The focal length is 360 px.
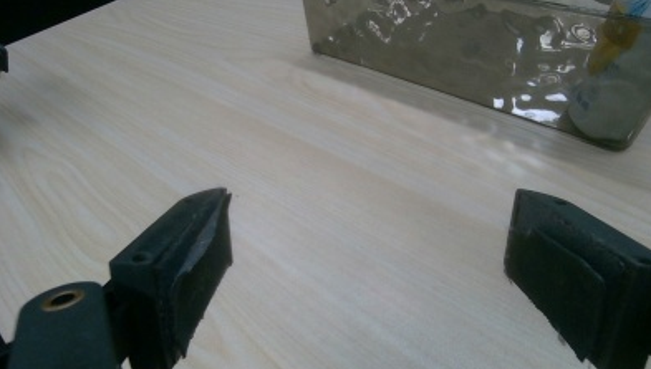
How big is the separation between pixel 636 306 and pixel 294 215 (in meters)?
0.164

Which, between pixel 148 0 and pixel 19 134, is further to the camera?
pixel 148 0

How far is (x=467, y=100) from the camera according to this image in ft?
0.830

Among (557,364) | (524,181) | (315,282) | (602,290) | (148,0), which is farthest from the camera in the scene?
(148,0)

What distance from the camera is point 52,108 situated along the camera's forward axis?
1.070 feet

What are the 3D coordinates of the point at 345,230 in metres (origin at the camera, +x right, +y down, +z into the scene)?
(0.011, 0.025, 0.198)

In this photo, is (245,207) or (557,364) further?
(245,207)

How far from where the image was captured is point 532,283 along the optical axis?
0.084 meters

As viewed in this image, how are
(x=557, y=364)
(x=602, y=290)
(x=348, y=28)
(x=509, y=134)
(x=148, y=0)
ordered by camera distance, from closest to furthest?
(x=602, y=290)
(x=557, y=364)
(x=509, y=134)
(x=348, y=28)
(x=148, y=0)

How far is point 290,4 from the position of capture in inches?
16.56

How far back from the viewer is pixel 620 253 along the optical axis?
63mm

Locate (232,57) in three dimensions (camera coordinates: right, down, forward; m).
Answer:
(-0.090, -0.124, 0.350)

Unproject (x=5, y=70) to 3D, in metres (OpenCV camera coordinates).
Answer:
(-0.268, -0.096, 0.306)

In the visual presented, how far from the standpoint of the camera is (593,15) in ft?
0.567

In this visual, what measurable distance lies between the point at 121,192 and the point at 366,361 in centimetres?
19.0

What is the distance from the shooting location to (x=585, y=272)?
6.8 cm

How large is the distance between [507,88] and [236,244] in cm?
19.4

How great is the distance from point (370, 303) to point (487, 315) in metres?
0.052

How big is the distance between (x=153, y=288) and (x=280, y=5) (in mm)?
425

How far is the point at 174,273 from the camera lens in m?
0.068

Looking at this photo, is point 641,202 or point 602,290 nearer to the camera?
point 602,290

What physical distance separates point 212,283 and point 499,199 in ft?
0.555

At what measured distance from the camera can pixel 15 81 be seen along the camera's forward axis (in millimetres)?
371
